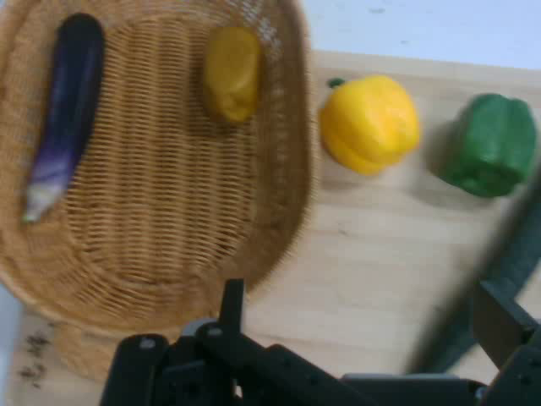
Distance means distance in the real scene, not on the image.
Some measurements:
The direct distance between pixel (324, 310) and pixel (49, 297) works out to 21.4 centimetres.
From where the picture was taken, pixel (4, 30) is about 41.8 centimetres away.
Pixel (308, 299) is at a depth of 42.8 centimetres.
